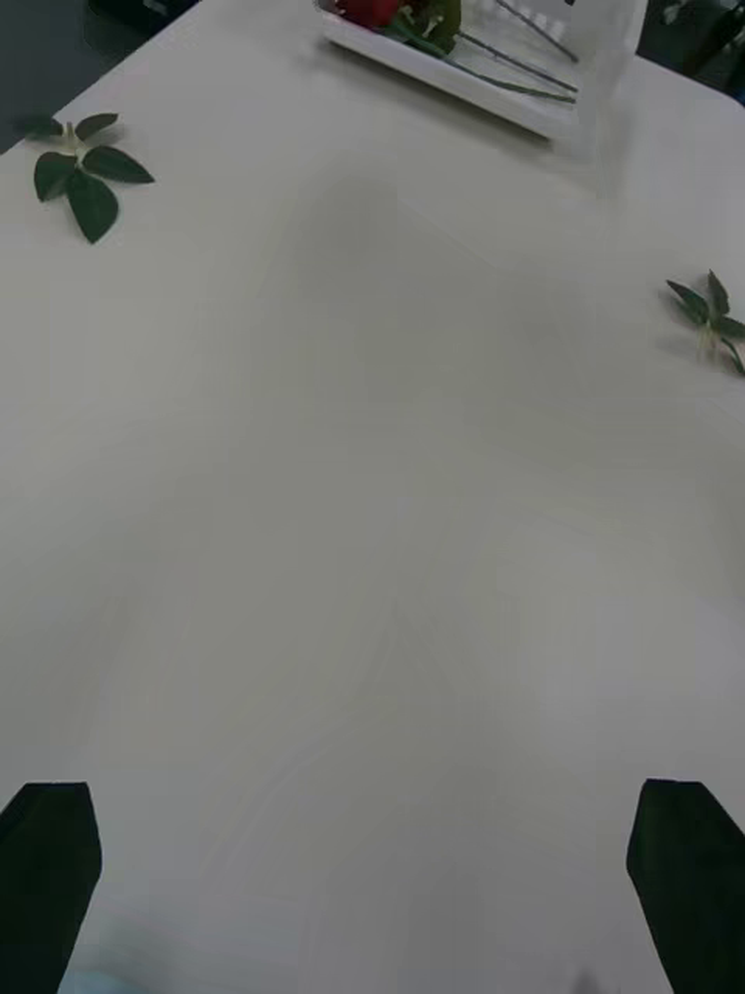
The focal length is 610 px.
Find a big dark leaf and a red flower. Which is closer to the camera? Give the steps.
Big dark leaf: at (92, 205), depth ≈ 49.2 cm
Red flower: at (373, 16), depth ≈ 68.0 cm
Comparison: 49.2 < 68.0
Closer to the camera: big dark leaf
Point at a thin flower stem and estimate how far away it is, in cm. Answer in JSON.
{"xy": [464, 36], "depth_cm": 77.4}
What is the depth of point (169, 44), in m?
0.637
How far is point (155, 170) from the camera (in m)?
0.539
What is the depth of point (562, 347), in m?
0.549
